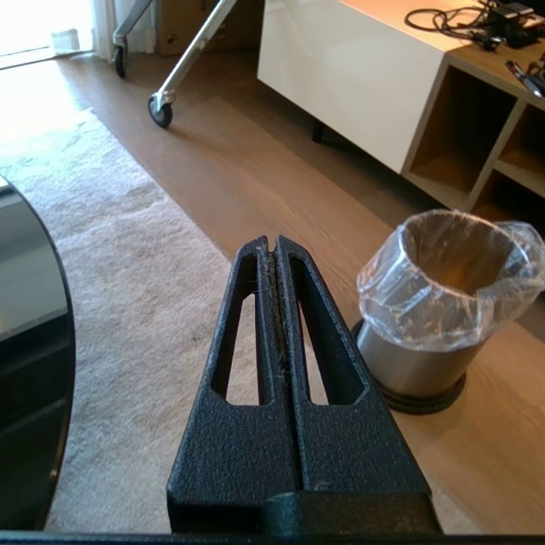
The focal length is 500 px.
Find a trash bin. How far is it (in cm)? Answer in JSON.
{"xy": [448, 303], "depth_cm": 68.4}
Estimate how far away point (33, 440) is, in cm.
37.1
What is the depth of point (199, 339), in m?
1.00
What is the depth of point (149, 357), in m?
0.96
